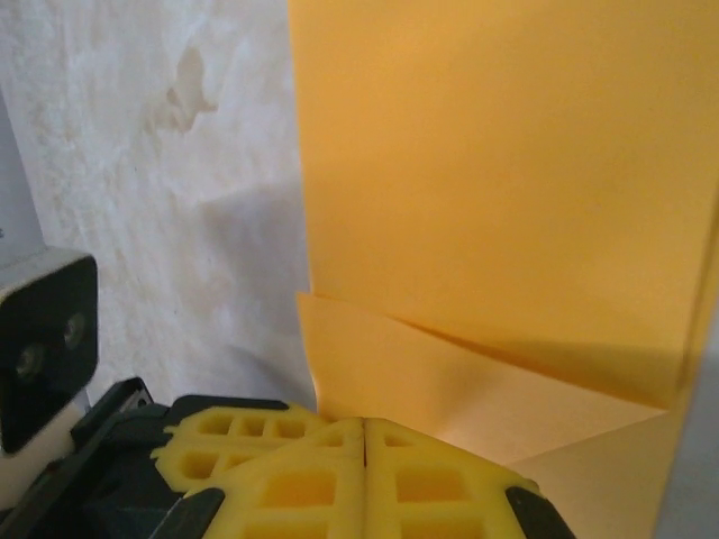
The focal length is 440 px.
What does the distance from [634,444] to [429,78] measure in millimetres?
82

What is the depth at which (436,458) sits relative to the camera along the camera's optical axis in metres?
0.072

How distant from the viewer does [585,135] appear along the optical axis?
0.074 metres

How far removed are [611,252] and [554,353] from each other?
23mm

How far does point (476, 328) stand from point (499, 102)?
48 mm

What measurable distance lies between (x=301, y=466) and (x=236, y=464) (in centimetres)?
6.5

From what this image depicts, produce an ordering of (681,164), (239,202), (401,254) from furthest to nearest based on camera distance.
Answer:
(239,202)
(401,254)
(681,164)

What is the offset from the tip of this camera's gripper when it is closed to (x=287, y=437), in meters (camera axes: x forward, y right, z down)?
(0.053, -0.025, 0.019)

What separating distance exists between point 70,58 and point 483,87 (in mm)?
312

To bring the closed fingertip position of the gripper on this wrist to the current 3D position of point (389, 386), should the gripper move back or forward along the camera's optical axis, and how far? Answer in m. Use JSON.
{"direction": "forward", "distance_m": 0.034}

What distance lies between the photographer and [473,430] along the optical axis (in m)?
0.108

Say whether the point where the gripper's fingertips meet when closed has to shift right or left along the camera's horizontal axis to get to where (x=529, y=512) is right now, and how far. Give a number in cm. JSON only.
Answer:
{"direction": "right", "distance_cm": 2.2}

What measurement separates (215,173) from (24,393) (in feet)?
0.328

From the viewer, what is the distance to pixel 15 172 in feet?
1.933

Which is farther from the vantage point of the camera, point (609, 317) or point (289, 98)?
point (289, 98)

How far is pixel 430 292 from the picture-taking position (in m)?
0.107

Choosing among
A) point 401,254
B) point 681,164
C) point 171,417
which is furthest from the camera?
point 171,417

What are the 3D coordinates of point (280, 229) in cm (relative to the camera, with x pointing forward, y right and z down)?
(15.0, -2.7, -1.5)

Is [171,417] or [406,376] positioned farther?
[171,417]

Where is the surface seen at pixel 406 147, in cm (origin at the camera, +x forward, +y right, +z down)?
(10.2, 1.1, -2.9)

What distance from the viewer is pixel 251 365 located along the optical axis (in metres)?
0.193

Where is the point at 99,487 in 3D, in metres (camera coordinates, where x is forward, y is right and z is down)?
(0.121, -0.072, 0.059)

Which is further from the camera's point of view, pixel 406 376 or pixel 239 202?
pixel 239 202

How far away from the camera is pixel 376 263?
11.9cm

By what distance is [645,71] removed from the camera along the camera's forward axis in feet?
0.216

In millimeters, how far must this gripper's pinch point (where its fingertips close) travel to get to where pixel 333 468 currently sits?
24

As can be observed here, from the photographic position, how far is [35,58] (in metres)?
0.361
